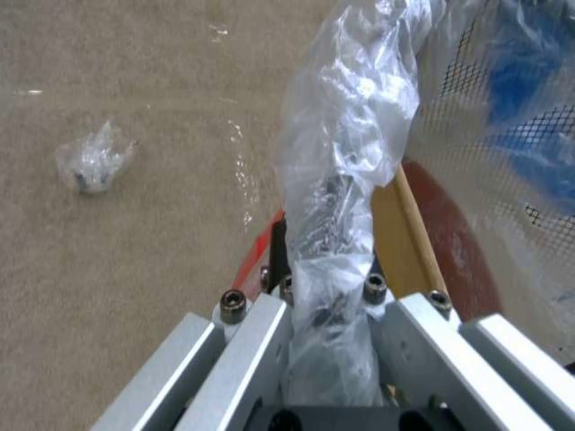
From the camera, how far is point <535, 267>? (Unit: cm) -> about 17.9 cm
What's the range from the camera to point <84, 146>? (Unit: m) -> about 0.419 m
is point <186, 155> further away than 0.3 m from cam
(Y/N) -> Y
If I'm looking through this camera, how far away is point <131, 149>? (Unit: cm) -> about 46.2 cm
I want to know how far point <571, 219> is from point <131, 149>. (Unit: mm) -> about 510 mm
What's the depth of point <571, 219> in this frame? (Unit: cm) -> about 16.5 cm
